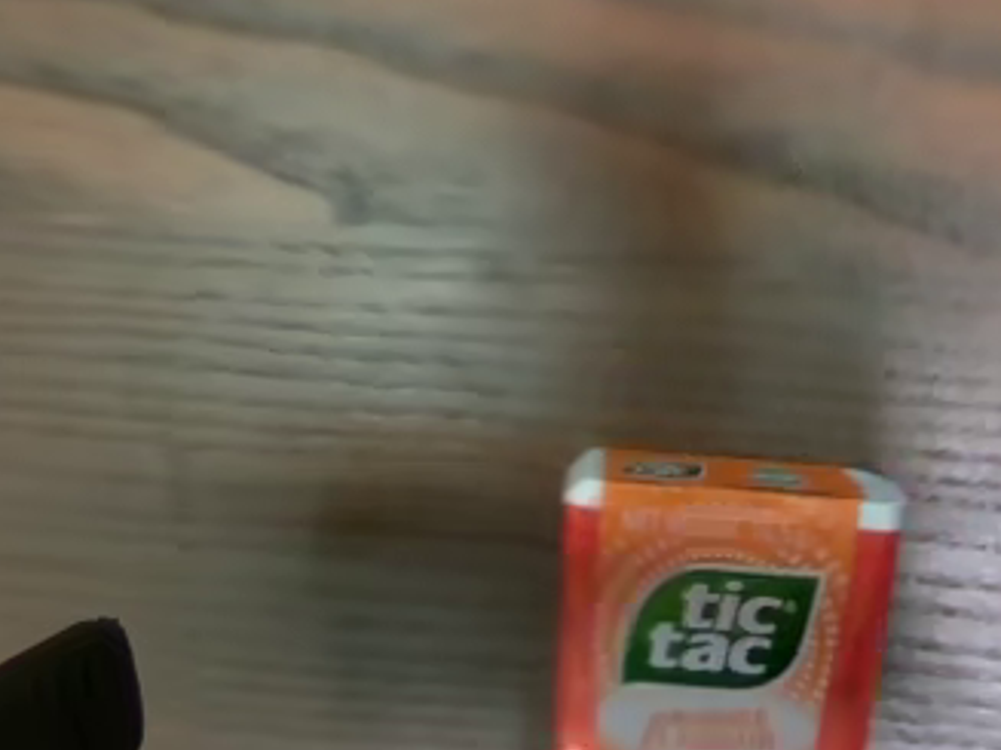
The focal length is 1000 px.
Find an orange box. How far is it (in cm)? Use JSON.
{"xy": [727, 592], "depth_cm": 11.2}
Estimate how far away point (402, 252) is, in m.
0.124
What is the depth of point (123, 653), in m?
0.099
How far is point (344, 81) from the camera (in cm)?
12.1
